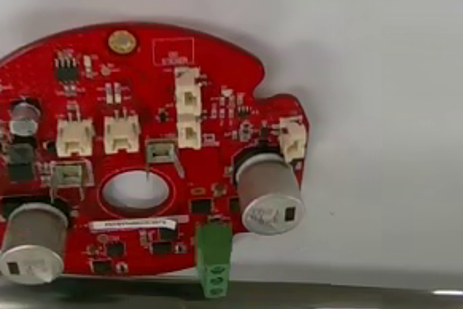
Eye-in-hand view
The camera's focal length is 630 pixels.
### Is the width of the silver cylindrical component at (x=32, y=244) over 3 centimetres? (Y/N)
N

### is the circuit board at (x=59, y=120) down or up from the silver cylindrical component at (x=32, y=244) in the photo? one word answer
up

